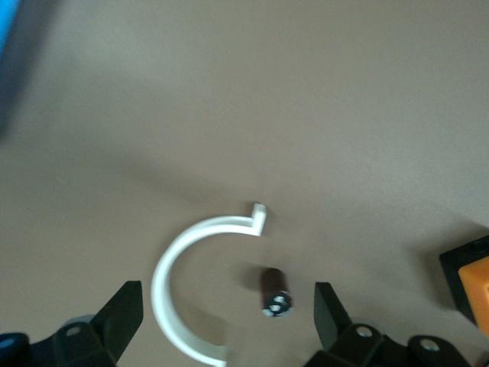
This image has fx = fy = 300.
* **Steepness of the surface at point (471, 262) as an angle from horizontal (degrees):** 87 degrees
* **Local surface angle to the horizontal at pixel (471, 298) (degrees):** 86 degrees
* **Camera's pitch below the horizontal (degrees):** 80 degrees
